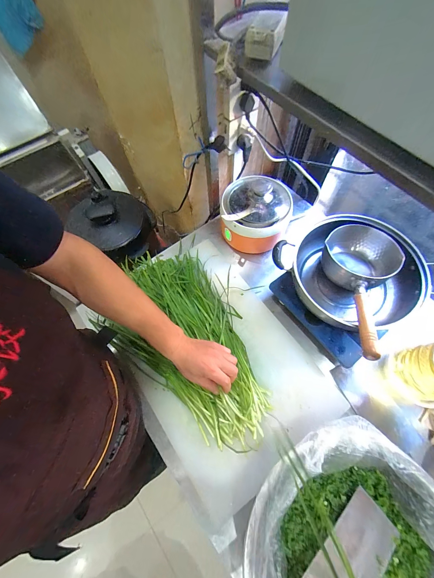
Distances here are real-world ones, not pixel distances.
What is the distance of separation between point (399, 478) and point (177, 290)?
553 millimetres

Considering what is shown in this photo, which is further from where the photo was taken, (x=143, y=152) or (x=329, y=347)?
(x=143, y=152)

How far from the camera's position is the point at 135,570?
880mm

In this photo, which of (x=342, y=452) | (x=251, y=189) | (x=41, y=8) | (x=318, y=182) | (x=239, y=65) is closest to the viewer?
(x=239, y=65)

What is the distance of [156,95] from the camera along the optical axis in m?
0.493

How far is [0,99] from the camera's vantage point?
32.59 inches

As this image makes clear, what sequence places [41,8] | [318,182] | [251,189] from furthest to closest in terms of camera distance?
[41,8]
[318,182]
[251,189]

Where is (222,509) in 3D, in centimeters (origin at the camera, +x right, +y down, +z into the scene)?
(1.1, 42.5, 45.9)

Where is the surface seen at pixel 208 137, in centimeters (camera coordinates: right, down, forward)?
(-1.8, -33.8, 53.1)

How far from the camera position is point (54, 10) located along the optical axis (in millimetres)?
732

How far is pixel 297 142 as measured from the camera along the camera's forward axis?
2.278 feet

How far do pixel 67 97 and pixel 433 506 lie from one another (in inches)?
63.96

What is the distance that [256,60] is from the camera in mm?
354

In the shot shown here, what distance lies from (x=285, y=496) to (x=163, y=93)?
2.447 ft

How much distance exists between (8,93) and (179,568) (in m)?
1.814

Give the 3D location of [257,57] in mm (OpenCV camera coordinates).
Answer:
(59, -338, 347)

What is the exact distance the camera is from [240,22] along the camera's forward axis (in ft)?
1.292

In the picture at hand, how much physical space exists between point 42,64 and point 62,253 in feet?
3.619

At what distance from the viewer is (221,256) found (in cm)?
68.2

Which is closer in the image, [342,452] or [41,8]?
[342,452]

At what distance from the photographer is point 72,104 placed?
3.332ft

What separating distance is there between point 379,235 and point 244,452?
1.846 ft

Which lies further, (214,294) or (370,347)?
(214,294)
